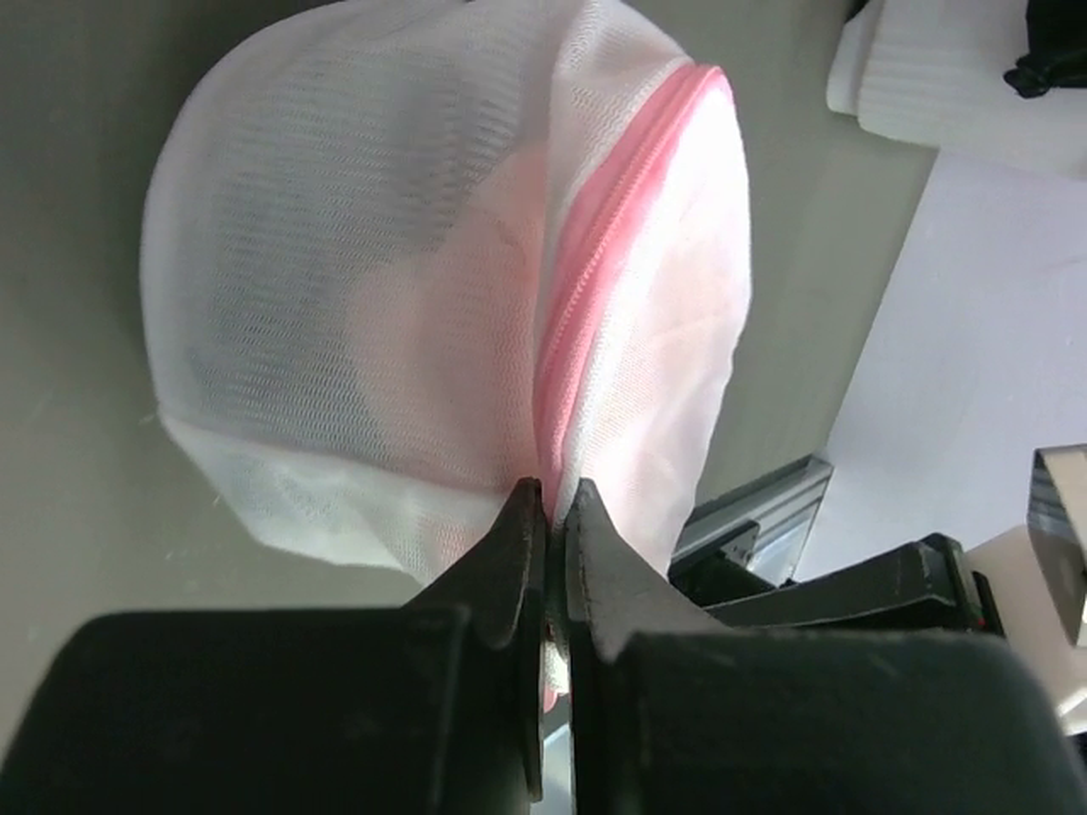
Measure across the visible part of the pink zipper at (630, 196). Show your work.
Physical span ≈ 7.9 cm
Endpoints: (535, 423), (686, 64)
Span in pixels = √((686 − 535)² + (423 − 64)²) = 389 px
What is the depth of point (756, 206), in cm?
41.8
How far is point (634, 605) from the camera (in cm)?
8.0
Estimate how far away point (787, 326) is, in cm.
53.6
